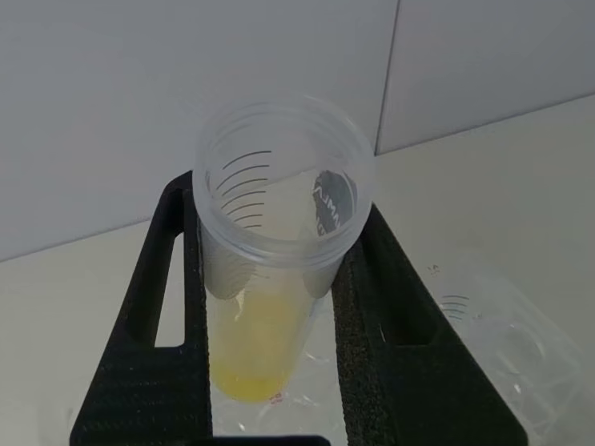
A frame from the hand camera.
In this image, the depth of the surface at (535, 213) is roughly 44.4 cm.
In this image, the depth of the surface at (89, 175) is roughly 36.6 cm.
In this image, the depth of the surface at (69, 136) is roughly 33.9 cm.
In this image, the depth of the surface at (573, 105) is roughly 56.4 cm.
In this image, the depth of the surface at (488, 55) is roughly 47.3 cm.
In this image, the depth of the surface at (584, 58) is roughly 53.4 cm.
